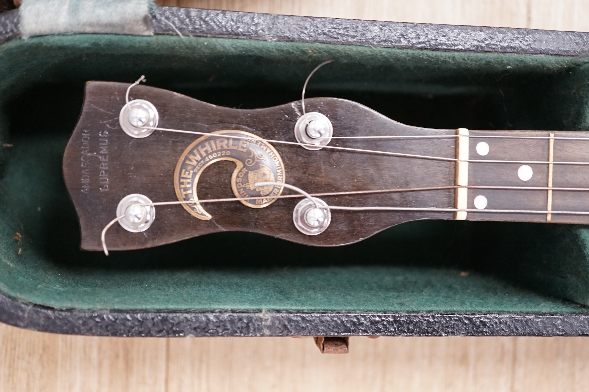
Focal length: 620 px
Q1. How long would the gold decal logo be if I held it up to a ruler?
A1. approximately 4 centimeters

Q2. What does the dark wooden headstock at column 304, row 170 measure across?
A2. approximately 5 centimeters

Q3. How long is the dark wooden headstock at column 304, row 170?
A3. approximately 14 centimeters

